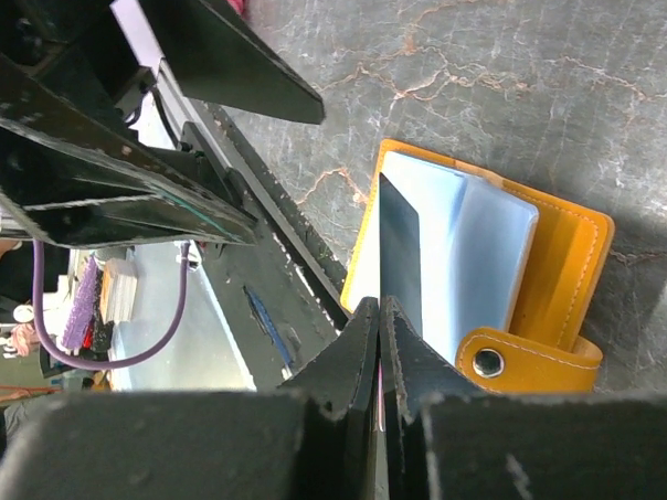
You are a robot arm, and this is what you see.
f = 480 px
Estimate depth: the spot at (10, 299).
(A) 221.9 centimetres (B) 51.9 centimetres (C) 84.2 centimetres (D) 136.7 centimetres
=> D
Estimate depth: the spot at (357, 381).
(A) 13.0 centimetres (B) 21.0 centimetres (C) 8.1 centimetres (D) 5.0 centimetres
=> C
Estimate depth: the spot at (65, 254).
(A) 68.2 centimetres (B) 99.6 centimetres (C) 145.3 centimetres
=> C
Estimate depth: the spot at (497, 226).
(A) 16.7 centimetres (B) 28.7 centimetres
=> A
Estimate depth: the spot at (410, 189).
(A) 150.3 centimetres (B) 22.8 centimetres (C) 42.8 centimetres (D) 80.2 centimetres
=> B
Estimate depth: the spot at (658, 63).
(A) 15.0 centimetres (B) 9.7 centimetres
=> A
